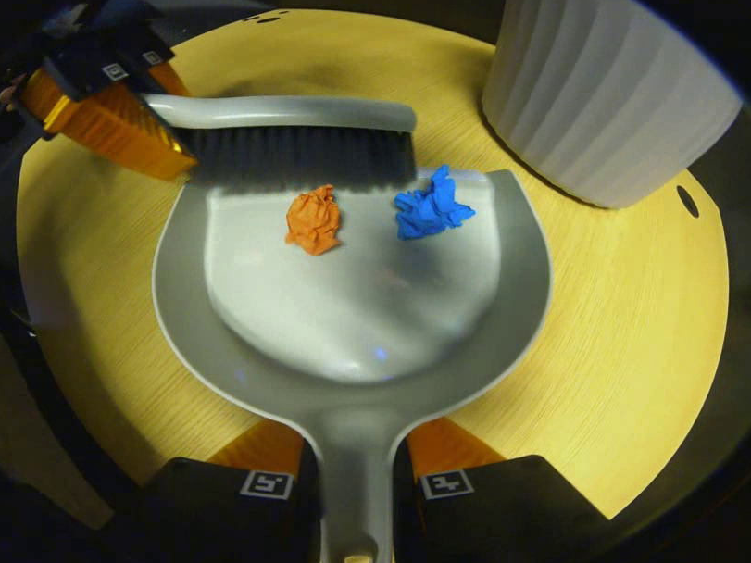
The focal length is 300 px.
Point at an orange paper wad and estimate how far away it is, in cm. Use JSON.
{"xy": [315, 218], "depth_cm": 17.9}
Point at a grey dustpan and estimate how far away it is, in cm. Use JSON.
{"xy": [353, 300], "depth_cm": 17.9}
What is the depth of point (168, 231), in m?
0.16
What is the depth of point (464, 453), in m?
0.08
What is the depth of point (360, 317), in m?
0.17
